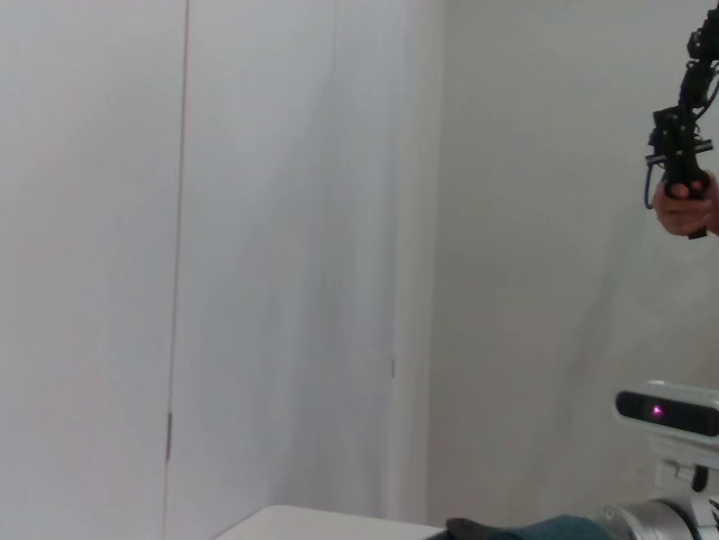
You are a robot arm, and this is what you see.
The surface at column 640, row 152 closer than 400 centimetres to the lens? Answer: Yes.
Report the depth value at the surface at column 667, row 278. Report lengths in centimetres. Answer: Approx. 152.5 centimetres.
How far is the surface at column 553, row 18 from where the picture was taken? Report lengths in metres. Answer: Approx. 1.584 metres.
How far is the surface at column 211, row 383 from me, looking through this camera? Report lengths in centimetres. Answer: Approx. 69.6 centimetres.
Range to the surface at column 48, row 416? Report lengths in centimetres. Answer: Approx. 48.8 centimetres.
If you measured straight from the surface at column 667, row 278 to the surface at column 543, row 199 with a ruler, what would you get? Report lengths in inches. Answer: Approx. 12.6 inches.
